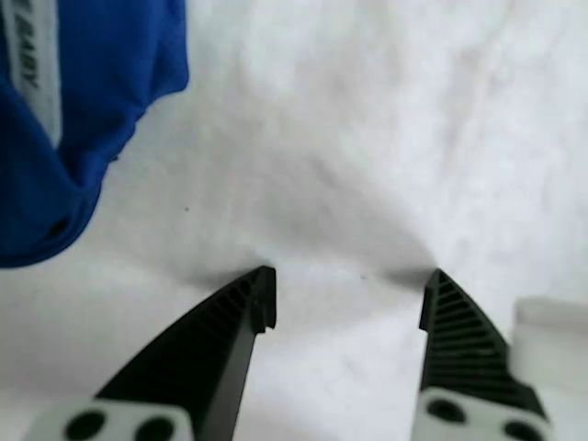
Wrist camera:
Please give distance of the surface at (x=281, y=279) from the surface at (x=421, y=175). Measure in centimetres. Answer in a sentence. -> A string stretched from the surface at (x=281, y=279) to the surface at (x=421, y=175) would measure 4.9 cm.
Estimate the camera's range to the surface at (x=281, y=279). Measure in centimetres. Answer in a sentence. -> In camera coordinates, the surface at (x=281, y=279) has a depth of 12.1 cm.
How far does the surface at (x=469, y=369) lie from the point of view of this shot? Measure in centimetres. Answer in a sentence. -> The surface at (x=469, y=369) appears at a camera distance of 8.7 cm.
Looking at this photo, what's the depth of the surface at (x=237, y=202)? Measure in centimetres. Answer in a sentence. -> Looking through the camera, the surface at (x=237, y=202) is about 10.9 cm away.
